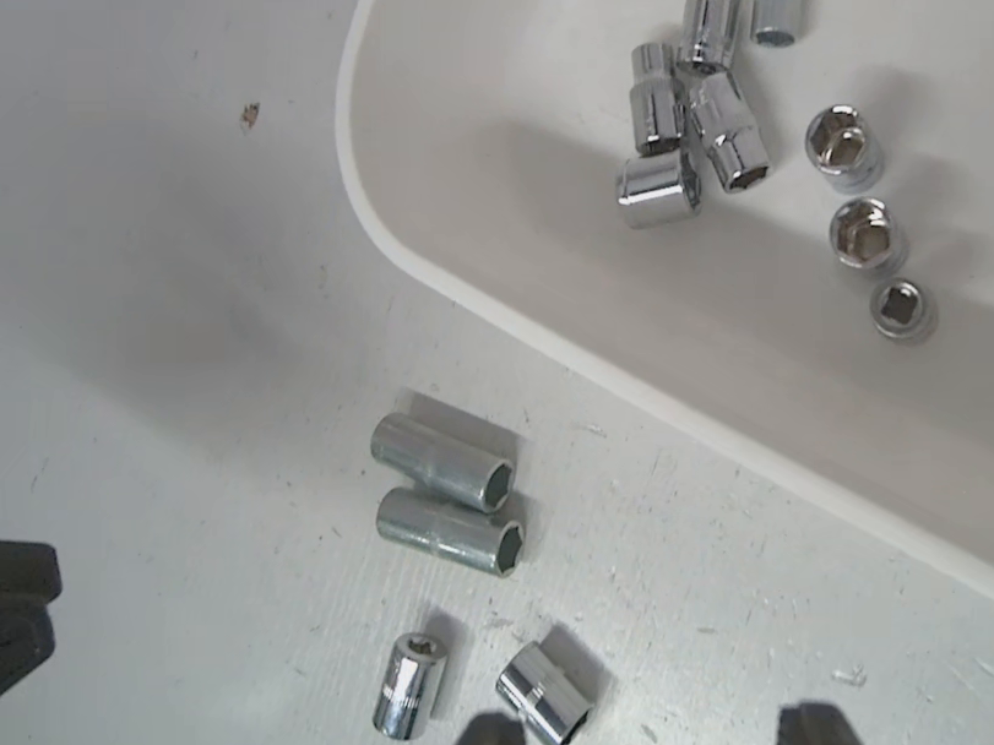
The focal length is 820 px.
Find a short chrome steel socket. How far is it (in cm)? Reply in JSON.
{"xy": [722, 115], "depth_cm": 23.2}
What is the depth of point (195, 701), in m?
0.303
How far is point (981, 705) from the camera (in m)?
0.199
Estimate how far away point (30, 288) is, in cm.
36.9
